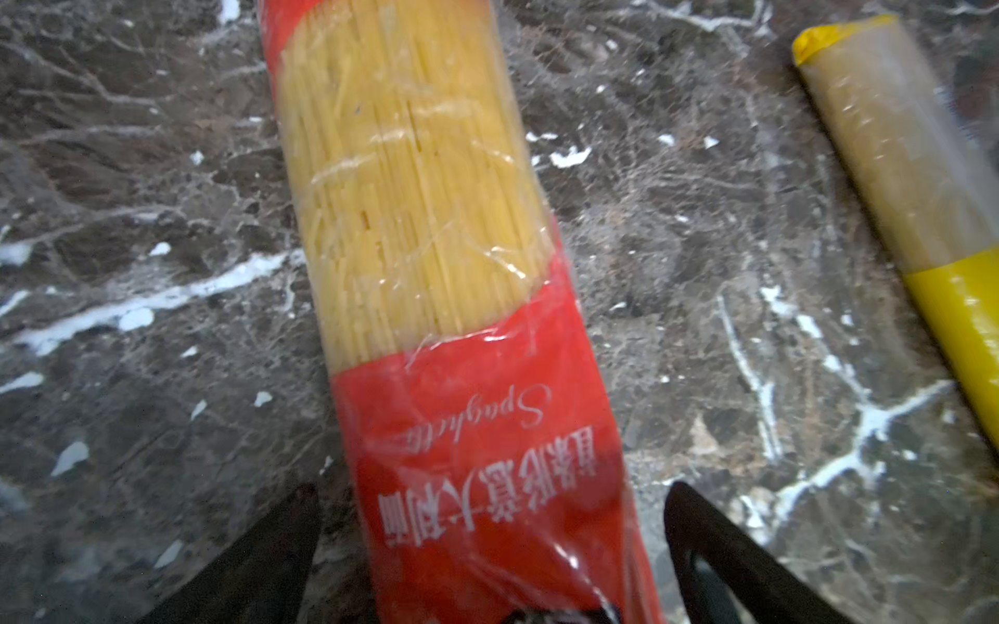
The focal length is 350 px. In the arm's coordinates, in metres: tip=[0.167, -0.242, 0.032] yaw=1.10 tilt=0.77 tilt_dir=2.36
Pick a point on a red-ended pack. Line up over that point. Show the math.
Red-ended pack: pixel (480, 427)
Going straight down, the gripper lands at: (486, 503)
Gap right in the image ~ -0.005 m
Gap up in the image ~ 0.019 m
Image right, in the arm's axes = (cos(yaw), sin(yaw)) = (cos(1.10), sin(1.10)) = (0.454, 0.891)
Image up, in the arm's axes = (-sin(yaw), cos(yaw)) = (-0.891, 0.454)
Move = gap right * image right + gap up * image up = -0.005 * (0.454, 0.891) + 0.019 * (-0.891, 0.454) = (-0.019, 0.004) m
Target = tip + move = (0.167, -0.242) + (-0.019, 0.004) = (0.148, -0.238) m
Length of the move = sqrt((-0.019)**2 + 0.004**2) = 0.019 m
Lined up before moving (within 0.02 m)? 0.019 < 0.02, so yes
